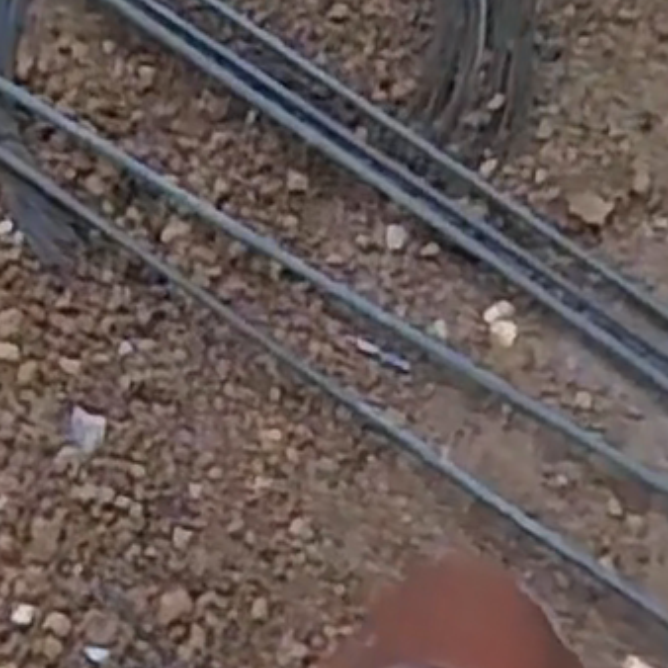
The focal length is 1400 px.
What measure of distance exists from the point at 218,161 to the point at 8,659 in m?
0.26

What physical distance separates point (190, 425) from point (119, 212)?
11.4 centimetres

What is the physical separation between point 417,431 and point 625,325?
0.11m

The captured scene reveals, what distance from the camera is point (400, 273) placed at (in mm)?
672

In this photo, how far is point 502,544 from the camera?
0.62m

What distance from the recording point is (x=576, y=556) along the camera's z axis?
613 millimetres

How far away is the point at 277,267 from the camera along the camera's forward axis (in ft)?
2.21

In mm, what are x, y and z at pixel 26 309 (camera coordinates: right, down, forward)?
(-145, -12, 652)

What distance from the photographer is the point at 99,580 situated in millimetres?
610

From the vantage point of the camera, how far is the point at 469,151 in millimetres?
695

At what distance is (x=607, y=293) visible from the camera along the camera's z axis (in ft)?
2.19

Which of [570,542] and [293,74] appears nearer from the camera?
[570,542]

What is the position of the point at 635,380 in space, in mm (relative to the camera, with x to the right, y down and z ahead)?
(138, 21, 651)

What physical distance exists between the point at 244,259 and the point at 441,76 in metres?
0.14

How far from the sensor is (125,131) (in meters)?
0.70

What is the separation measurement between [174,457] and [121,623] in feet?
0.26

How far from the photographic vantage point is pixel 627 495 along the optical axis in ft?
2.07

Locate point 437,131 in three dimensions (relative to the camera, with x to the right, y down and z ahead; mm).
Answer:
(52, -102, 699)

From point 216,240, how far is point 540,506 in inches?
7.77
